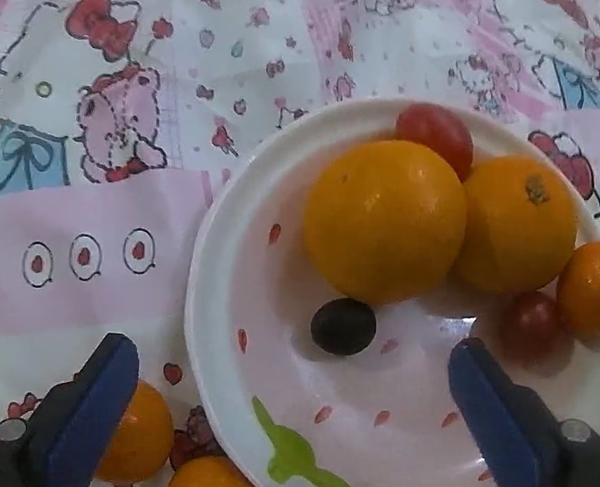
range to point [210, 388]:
139 millimetres
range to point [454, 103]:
195 millimetres
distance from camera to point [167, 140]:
180 millimetres
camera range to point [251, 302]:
167 millimetres
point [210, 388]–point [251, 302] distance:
40 millimetres
